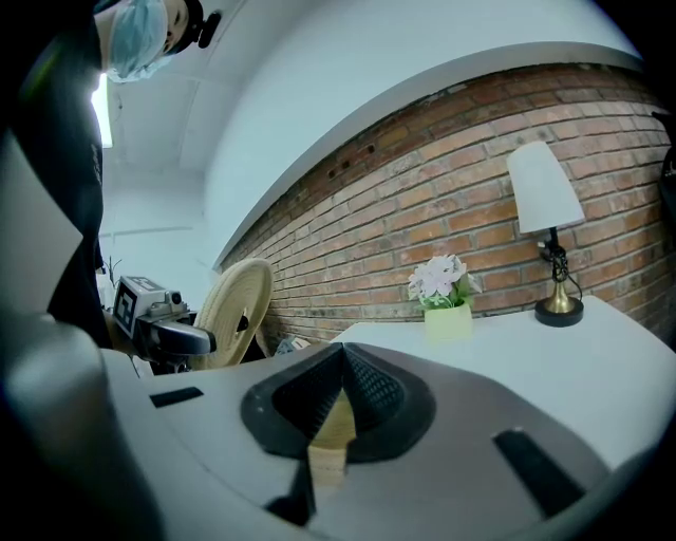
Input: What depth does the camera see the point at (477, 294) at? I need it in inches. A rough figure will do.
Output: 15 inches.
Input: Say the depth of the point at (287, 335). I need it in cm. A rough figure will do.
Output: 105 centimetres.
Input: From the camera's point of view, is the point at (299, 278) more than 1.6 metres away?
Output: No.
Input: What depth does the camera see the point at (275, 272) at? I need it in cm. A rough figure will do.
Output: 102 centimetres.
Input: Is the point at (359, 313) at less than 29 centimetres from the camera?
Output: No.
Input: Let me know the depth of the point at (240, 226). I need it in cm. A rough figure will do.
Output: 102 centimetres.
